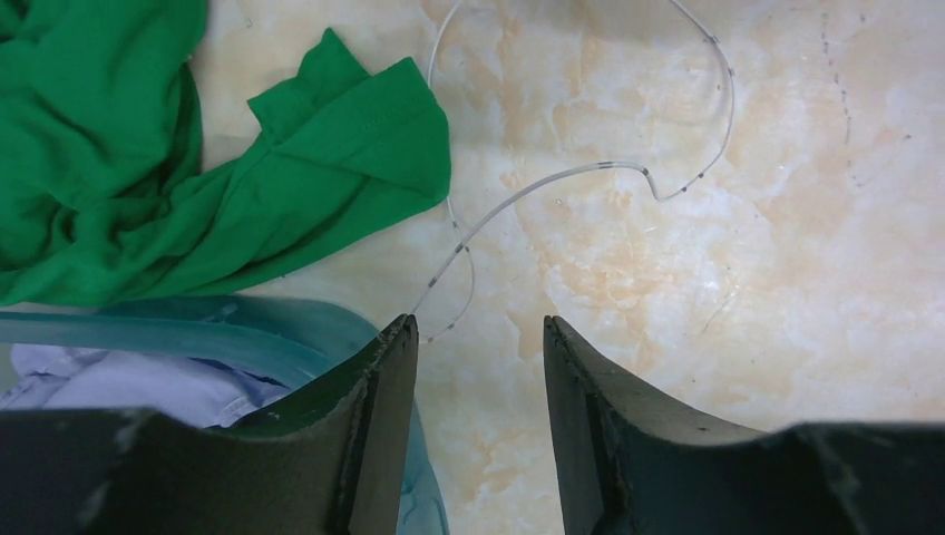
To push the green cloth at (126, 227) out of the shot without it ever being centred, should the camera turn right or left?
right

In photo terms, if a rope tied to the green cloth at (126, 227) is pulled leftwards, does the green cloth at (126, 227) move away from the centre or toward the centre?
away from the centre

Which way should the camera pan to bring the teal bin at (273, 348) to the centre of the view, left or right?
left

